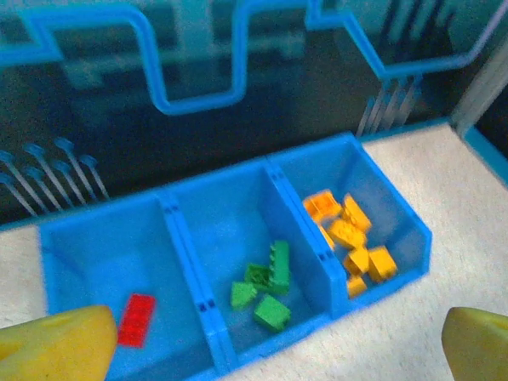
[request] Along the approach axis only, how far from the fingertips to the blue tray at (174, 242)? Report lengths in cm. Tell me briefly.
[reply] About 26.4cm along the axis.
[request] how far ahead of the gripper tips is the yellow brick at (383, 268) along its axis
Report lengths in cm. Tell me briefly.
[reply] Still 32.9cm.
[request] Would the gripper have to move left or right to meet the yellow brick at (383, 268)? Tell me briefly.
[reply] Right for the yellow brick at (383, 268).
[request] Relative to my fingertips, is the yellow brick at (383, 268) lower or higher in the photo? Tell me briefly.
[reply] The yellow brick at (383, 268) is higher in the photo.
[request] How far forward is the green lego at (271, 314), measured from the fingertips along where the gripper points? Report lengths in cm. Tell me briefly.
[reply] I'd say 25.6cm.
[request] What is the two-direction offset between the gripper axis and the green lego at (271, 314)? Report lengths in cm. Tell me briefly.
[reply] It's 0.8cm left and 25.7cm down in the gripper's frame.
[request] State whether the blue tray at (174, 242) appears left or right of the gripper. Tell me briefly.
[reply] Left, no doubt.
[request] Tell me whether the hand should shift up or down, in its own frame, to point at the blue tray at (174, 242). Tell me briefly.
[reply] It's down.
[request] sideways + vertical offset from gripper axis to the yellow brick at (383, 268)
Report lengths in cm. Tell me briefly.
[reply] Move the gripper 15.8cm right and 23.6cm down.
